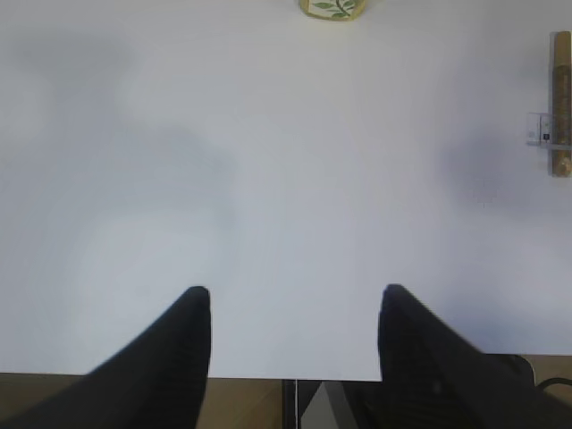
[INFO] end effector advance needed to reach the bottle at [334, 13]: 32cm
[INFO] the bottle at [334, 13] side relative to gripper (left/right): right
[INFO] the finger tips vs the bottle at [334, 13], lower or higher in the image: lower
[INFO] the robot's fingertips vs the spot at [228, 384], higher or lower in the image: higher
